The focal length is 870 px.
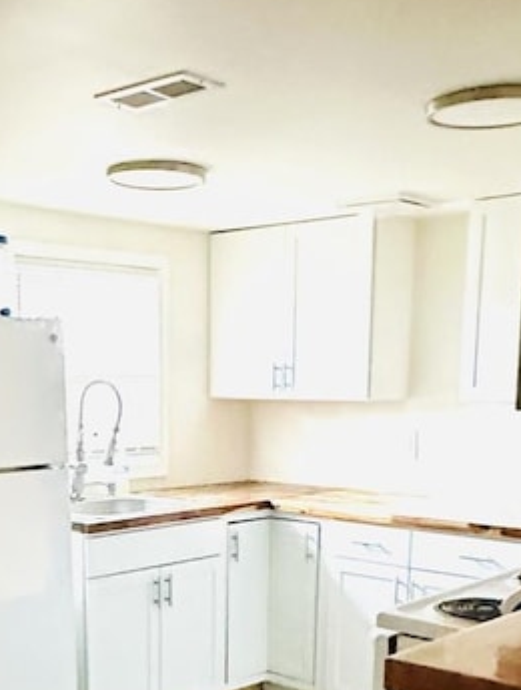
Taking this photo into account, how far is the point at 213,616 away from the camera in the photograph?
142 inches

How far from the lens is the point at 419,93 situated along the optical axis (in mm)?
2423

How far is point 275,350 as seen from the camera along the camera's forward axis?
4.34 metres

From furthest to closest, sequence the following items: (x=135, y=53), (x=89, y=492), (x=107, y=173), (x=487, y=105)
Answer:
(x=89, y=492) → (x=107, y=173) → (x=487, y=105) → (x=135, y=53)

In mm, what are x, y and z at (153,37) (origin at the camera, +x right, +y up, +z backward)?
(-236, 637, -1982)

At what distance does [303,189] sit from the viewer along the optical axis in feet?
11.8

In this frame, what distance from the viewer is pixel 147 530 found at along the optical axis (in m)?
3.36

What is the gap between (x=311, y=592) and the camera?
12.2 ft

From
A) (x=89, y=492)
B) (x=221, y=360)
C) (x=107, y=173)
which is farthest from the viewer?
(x=221, y=360)

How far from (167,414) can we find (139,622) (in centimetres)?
127

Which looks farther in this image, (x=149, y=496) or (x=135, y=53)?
(x=149, y=496)

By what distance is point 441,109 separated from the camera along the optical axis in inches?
98.6

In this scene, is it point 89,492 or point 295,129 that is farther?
point 89,492

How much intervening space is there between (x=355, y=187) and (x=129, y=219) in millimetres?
1172

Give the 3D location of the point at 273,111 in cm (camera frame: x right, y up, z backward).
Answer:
(3, 62, -256)

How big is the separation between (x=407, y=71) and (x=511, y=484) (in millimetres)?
2213

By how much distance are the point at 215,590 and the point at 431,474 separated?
1208 mm

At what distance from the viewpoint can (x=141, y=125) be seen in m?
2.64

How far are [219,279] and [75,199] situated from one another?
1062 mm

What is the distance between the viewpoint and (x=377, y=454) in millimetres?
4317

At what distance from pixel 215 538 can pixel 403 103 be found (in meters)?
1.92

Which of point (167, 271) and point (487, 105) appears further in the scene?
point (167, 271)

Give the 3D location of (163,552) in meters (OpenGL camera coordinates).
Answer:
(-0.39, -0.84, -3.41)
